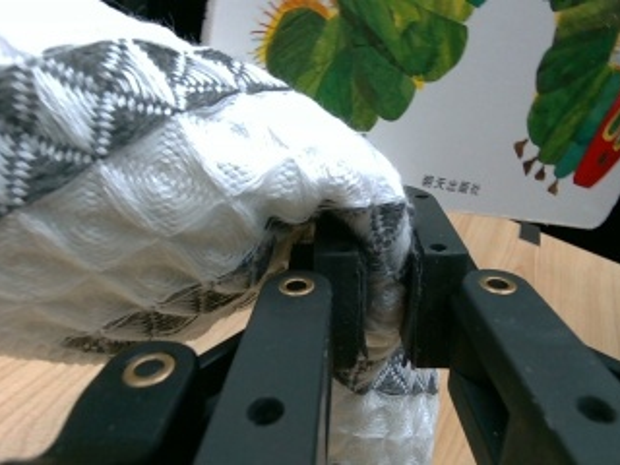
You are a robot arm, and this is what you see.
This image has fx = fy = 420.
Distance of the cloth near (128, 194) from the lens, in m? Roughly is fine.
Approx. 0.07 m

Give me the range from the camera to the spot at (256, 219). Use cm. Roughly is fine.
Approx. 7 cm

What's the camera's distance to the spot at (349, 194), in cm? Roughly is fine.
Approx. 7 cm

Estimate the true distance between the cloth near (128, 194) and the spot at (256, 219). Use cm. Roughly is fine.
Approx. 2 cm

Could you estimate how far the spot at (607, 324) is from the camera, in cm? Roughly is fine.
Approx. 30 cm

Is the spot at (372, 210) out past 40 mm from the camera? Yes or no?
Yes

